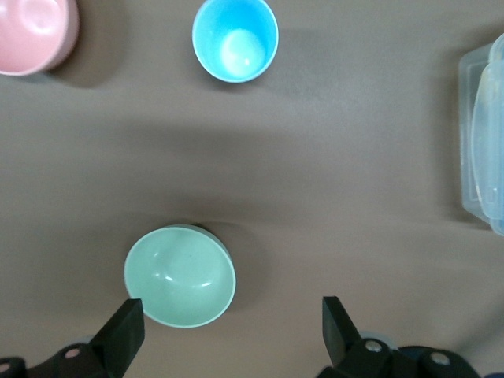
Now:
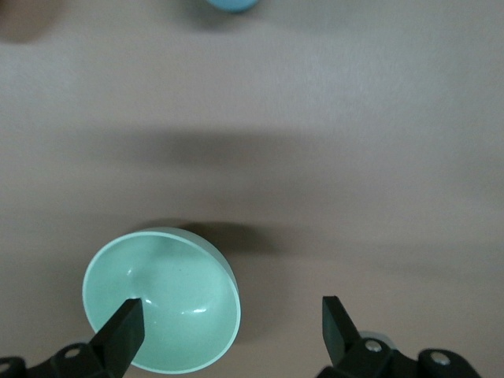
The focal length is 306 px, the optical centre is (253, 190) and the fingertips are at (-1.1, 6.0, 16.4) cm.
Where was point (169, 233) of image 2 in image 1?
[186, 228]
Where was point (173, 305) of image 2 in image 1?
[185, 282]
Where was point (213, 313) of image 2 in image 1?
[214, 287]
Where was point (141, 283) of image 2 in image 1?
[163, 265]
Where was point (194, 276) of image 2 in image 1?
[201, 261]
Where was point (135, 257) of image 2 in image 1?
[160, 246]
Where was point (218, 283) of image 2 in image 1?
[218, 266]
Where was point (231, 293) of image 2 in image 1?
[228, 272]
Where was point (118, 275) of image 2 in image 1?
[148, 258]
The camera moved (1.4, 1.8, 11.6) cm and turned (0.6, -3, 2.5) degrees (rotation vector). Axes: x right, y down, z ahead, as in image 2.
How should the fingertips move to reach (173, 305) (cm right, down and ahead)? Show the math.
In image 1: (185, 282)
Lens distortion: small
Corrected for the turn = (185, 282) rotated by (-0.6, 3, -2.5) degrees = (206, 287)
Shift in x = 206 - 173 = 33 px
Pixels from centre = 206 - 253 = -47 px
Depth = (focal length * move right - pixels from centre * move ahead) / shift = (306 * 1.4 - (-47) * 11.6) / 33 = (428.4 - (-545.2)) / 33 = 973.6 / 33 = 29.5 cm
Right of the camera = (x - centre x) * depth / focal length = (173 - 253) * 29.5 / 306 = -7.7 cm
Down from the camera = (y - centre y) * depth / focal length = (305 - 190) * 29.5 / 306 = 11.1 cm
From the fingertips = (right, down, depth) - fingertips = (-7.7, 11.1, 29.5) - (-1.1, 6.0, 16.4) = (-6.6, 5.1, 13.1) cm
Would the fingertips close on that exact spot? no
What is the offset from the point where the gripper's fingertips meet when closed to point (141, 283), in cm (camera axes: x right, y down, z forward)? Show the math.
In image 1: (163, 265)
Lens distortion: small
Corrected for the turn = (163, 265) rotated by (-0.6, 3, -2.5) degrees = (183, 271)
Shift in x = 183 - 141 = 42 px
Pixels from centre = 183 - 253 = -70 px
Depth = (focal length * move right - pixels from centre * move ahead) / shift = (306 * 1.4 - (-70) * 11.6) / 42 = (428.4 - (-812)) / 42 = 1240.4 / 42 = 29.5 cm
Right of the camera: about -10.9 cm
Down from the camera: about 9.1 cm
From the fingertips = (right, down, depth) - fingertips = (-10.9, 9.1, 29.5) - (-1.1, 6.0, 16.4) = (-9.8, 3.1, 13.1) cm
Would the fingertips close on that exact spot? no
